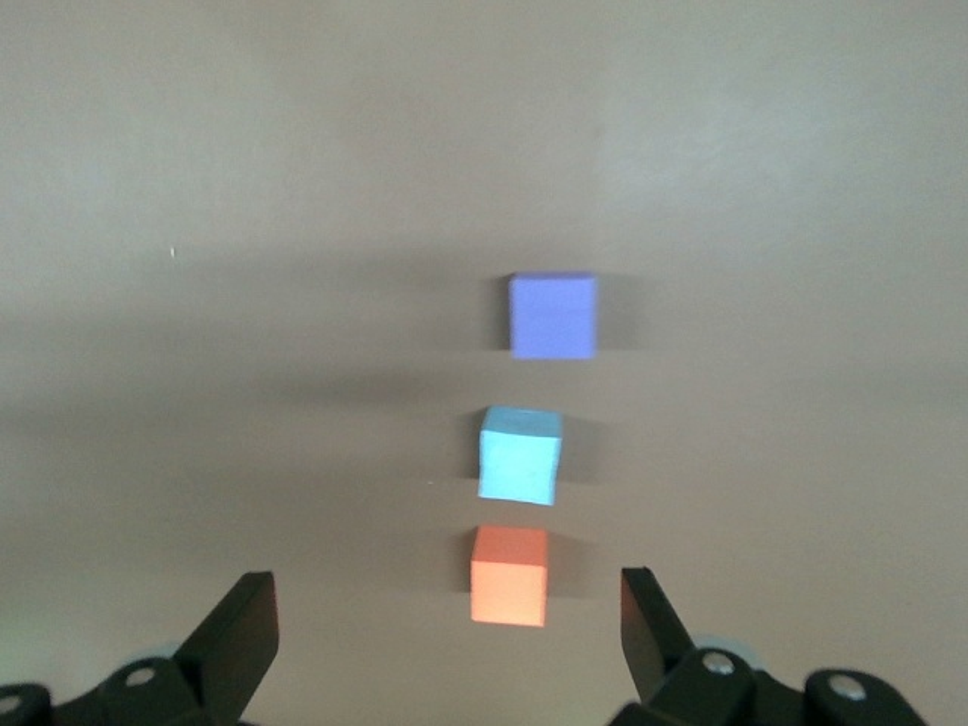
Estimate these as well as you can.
Input: If you stretched a string from the orange block seen at (510, 575) straight to the blue block seen at (518, 456), how long would it be, in cm? Roughly is fine. Digits only.
Output: 11
Input: From the camera's point of view, is the orange block seen at (510, 575) or the purple block seen at (552, 316) farther away?
Output: orange block
Input: What does the purple block seen at (552, 316) measure across, in cm? Roughly is fine. Digits only.
Output: 6
Input: Determine the physical width of the blue block seen at (518, 456). (in cm) Roughly is fine. Digits only.
Output: 6
